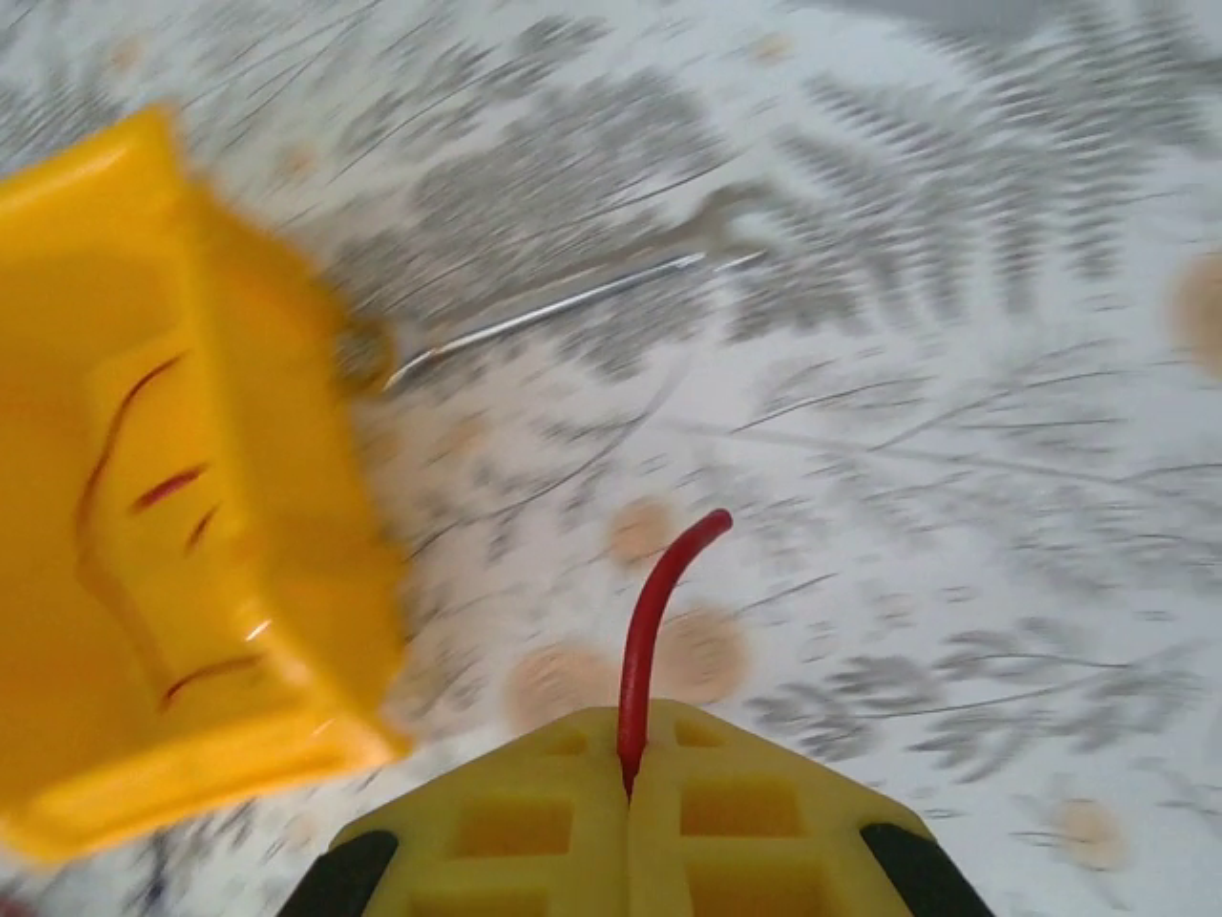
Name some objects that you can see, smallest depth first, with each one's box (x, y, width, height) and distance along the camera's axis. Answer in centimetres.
metal wrench: [338, 183, 431, 212]; 25.1 cm
yellow plastic bin: [0, 109, 407, 751]; 25.1 cm

